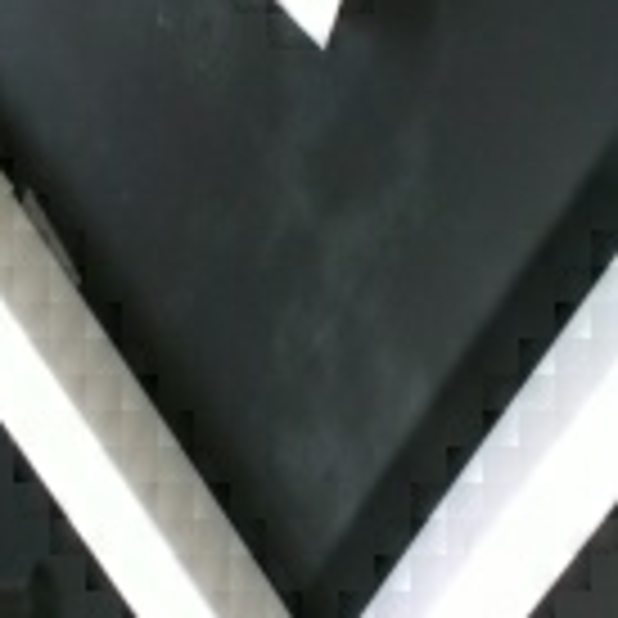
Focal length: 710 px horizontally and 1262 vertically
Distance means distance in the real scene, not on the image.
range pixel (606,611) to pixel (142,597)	0.163 m
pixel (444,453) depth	0.250 m
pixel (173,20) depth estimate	0.226 m
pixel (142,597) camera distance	0.238 m
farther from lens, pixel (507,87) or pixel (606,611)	Pixel (606,611)
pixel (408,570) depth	0.253 m
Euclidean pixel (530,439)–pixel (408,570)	0.053 m
